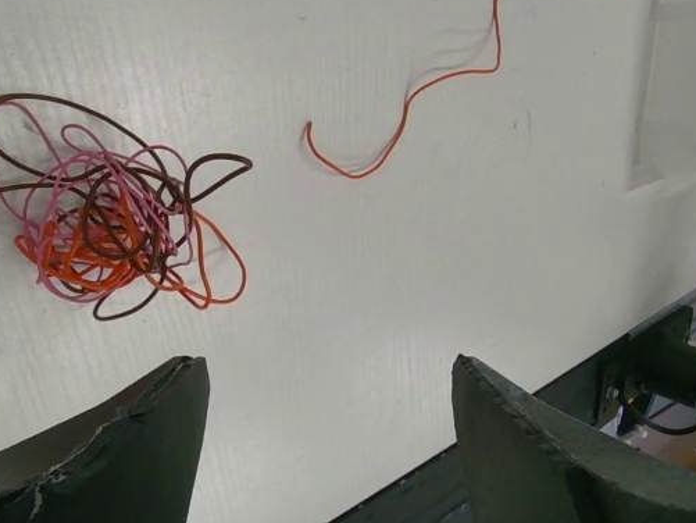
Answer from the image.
Operator: How far away from the viewer does pixel (535, 356) sit? No need to be exact.
Robot: Roughly 50 cm from the viewpoint.
Operator: From the camera, how far is pixel (368, 392)? No need to be exact.
Robot: Roughly 38 cm from the viewpoint.
Operator: Give me the range from the camera to pixel (541, 480). No need to be exact.
Robot: About 9 cm.
Operator: Need the camera-distance difference: pixel (204, 505) minus pixel (516, 388). No need to be exact.
Robot: I'd say 20 cm.
Operator: Which is farther away in this picture, pixel (471, 447) or pixel (17, 462)?
Robot: Pixel (471, 447), I'd say.
Operator: In three-dimensional space, how far apart are pixel (17, 462) and pixel (204, 505)? No need to be exact.
Robot: 26 cm
Operator: Checking: how far is pixel (471, 447) from pixel (516, 388)? No need to be exact.
Robot: It comes to 2 cm.
